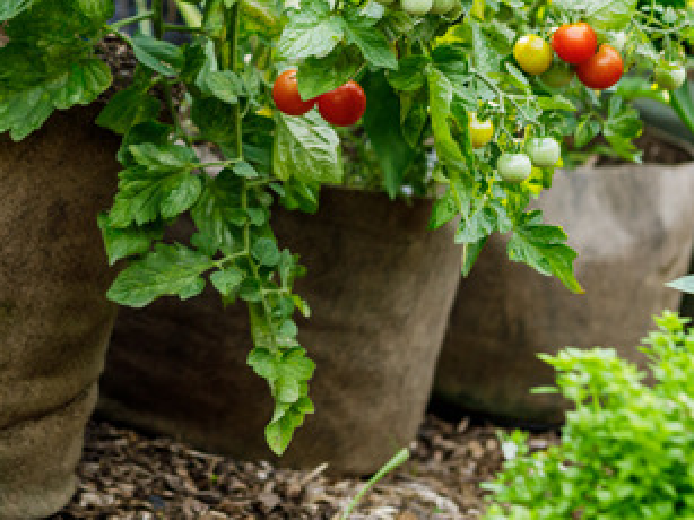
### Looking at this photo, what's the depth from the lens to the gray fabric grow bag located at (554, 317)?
~165.5 cm.

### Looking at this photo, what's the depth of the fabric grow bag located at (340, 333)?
~150.1 cm.

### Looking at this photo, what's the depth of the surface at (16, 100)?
~125.2 cm.

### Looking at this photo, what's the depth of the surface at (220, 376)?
~152.3 cm.

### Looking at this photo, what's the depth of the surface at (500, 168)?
~119.9 cm.

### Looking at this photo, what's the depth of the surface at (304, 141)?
~126.8 cm.

